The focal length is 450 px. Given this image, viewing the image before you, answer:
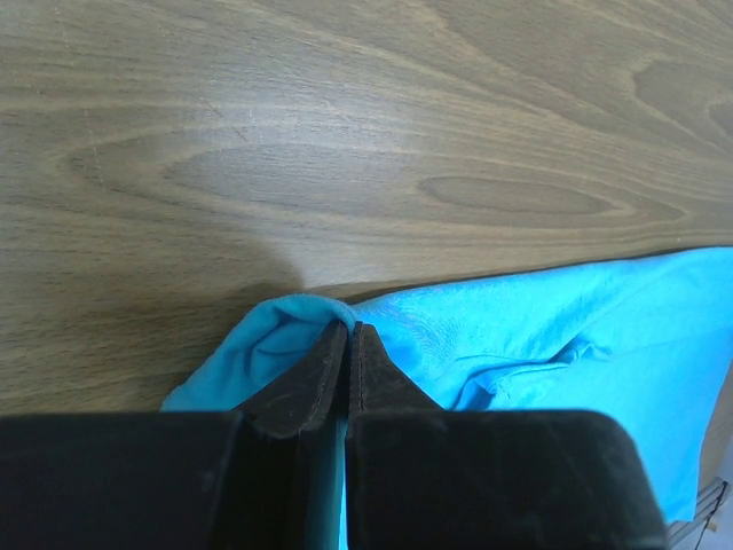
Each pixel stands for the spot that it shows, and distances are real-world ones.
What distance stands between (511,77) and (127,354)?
0.600 feet

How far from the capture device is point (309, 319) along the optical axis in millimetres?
149

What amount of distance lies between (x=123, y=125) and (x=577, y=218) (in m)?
0.228

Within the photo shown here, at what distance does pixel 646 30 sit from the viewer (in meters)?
0.235

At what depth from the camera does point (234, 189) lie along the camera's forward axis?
140 millimetres

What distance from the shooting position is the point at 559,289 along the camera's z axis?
9.78 inches

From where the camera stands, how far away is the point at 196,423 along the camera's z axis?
0.034 metres

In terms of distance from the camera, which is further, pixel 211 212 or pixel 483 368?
pixel 483 368

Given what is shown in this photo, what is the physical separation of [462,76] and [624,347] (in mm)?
253

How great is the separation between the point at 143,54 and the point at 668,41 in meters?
0.275

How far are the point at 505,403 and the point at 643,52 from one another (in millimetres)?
205

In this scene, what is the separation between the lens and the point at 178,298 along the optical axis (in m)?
0.140

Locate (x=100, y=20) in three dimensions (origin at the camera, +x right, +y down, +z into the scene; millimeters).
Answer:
(-66, -64, 109)

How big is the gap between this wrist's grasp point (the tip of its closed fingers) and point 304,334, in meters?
0.016

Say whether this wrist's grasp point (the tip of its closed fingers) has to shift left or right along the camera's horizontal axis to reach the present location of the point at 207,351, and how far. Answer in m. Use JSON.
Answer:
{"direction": "left", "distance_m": 0.049}

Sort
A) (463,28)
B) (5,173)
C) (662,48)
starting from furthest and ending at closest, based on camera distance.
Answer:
1. (662,48)
2. (463,28)
3. (5,173)

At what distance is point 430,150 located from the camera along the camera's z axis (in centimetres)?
17.9

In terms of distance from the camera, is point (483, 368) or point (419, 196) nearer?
point (419, 196)

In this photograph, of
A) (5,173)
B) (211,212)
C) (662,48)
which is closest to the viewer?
(5,173)

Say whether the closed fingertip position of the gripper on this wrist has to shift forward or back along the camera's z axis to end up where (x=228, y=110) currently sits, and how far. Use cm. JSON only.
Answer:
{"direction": "back", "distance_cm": 1.8}

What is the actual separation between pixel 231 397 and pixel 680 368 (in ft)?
1.458

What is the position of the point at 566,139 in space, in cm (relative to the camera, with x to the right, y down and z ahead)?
(9.9, -7.2, 22.5)

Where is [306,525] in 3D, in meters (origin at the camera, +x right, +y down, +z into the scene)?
(-0.009, 0.035, 0.064)

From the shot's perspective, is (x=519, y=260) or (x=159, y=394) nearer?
(x=159, y=394)

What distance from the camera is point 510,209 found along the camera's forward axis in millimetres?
217

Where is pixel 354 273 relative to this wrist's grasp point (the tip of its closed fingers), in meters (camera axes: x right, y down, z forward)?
(0.000, -0.019, 0.027)

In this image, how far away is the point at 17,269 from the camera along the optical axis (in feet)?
0.376
